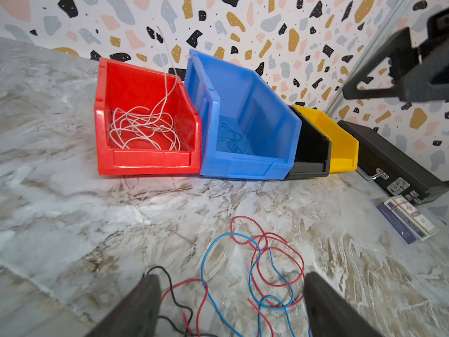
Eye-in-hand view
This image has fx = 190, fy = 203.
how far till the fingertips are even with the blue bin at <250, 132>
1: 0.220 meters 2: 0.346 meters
2
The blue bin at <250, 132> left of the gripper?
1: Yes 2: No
2
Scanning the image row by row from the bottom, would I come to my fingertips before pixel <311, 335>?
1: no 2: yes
1
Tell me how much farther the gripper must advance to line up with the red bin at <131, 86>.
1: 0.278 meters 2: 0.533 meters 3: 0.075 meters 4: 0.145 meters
1
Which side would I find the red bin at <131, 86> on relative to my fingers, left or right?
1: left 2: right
1
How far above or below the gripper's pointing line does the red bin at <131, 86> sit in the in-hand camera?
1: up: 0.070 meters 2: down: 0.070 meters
1
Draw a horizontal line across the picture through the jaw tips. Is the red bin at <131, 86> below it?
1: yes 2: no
2
